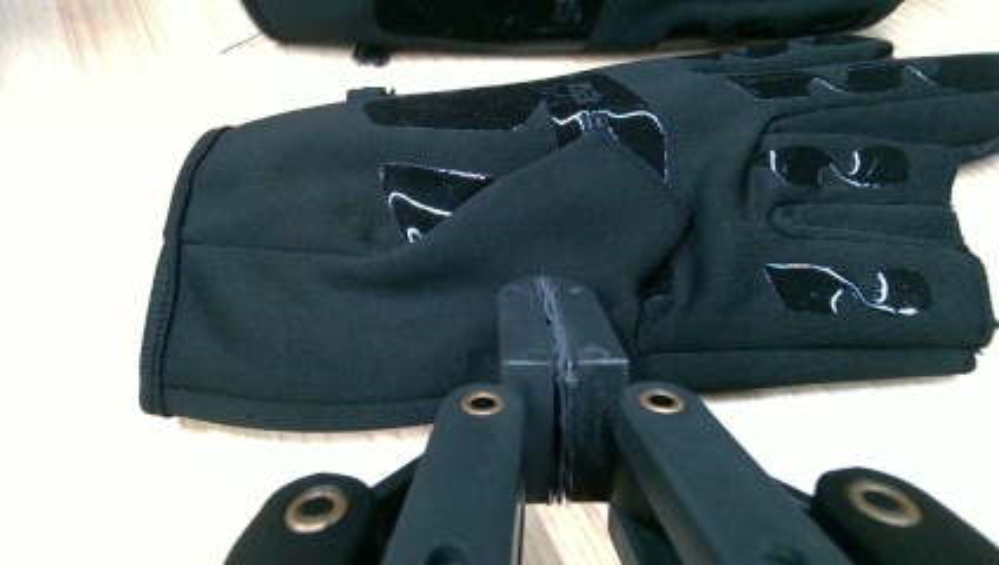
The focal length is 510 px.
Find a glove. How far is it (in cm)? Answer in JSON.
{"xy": [719, 184], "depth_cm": 12.3}
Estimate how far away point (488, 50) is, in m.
0.178
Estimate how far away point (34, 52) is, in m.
0.185
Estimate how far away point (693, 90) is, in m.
0.142
